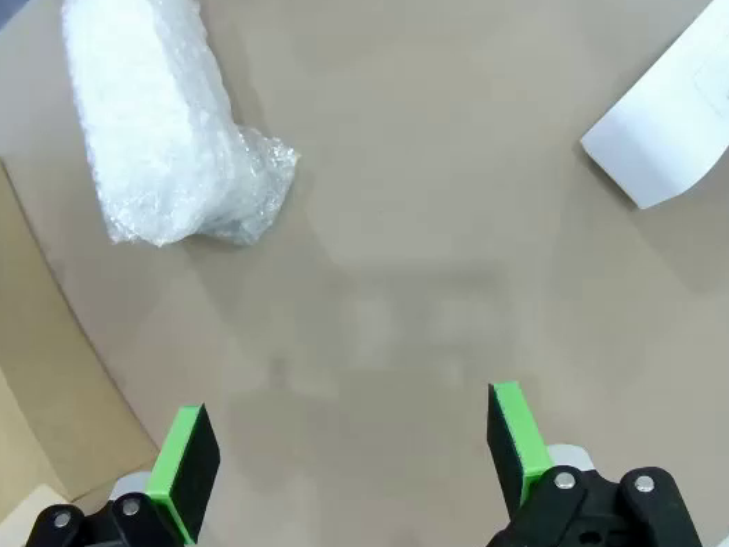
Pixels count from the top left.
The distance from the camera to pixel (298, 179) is 26.0 cm.
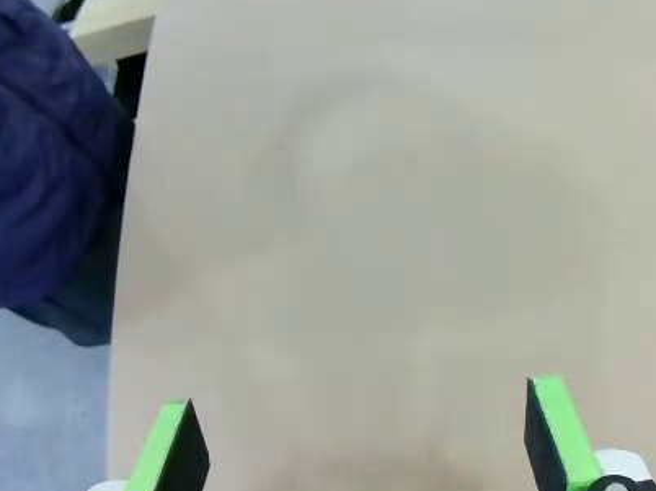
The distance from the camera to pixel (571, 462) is 10.2 cm.
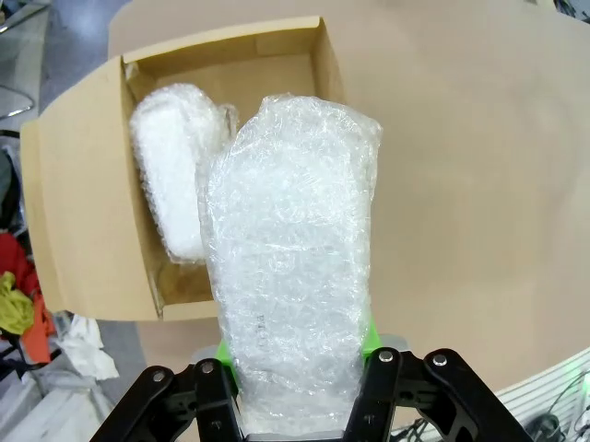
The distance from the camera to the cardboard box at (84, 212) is 27.4 cm.
